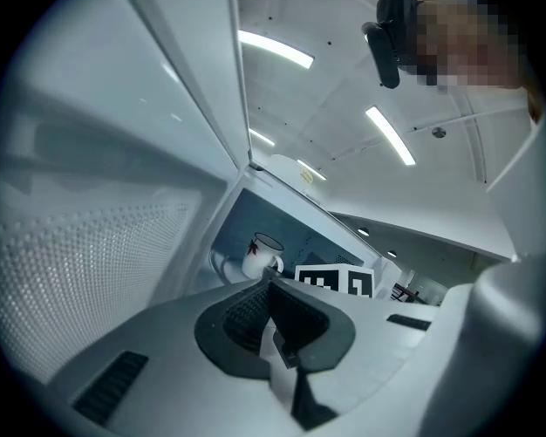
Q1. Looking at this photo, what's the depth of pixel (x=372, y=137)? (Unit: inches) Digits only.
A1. 95.9

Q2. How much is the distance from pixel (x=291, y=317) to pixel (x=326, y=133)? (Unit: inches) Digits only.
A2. 174.1

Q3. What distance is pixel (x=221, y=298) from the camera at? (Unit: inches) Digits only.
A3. 2.9

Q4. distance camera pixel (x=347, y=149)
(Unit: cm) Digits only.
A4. 339.7

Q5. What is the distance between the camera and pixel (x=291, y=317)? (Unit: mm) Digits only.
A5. 78

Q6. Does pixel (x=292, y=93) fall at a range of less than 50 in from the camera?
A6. no

